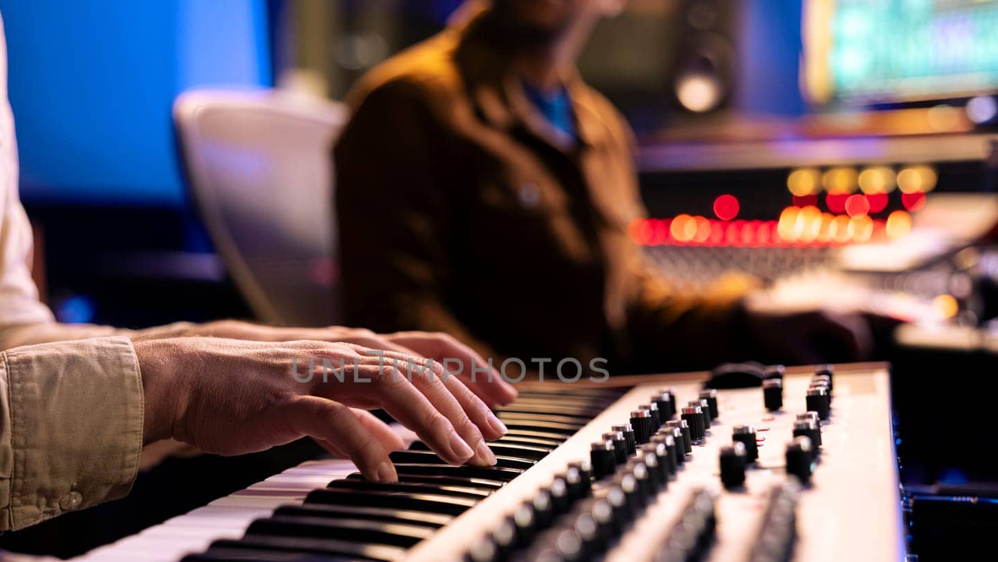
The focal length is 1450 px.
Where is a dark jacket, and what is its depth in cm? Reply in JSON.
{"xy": [502, 217], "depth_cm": 168.9}
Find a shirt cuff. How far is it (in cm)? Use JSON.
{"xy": [72, 425], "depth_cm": 76.3}
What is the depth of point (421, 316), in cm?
157.1
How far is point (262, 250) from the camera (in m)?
1.689
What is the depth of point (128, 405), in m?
0.774
